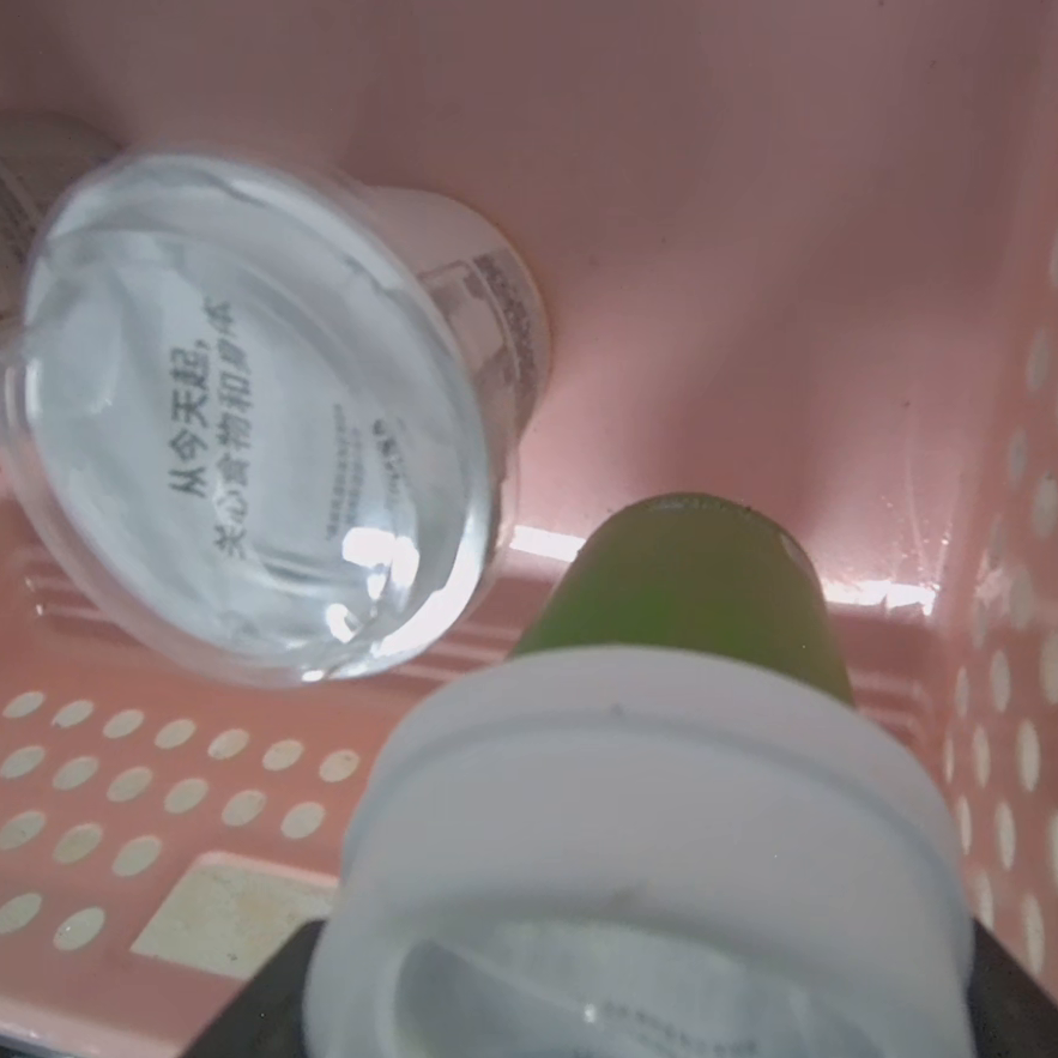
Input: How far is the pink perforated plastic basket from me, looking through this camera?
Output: 4.9 inches
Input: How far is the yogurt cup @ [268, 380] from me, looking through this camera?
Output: 4.2 inches
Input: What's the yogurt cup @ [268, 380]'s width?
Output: 2.9 inches
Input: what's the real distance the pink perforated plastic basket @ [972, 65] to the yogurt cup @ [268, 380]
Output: 4.4 inches
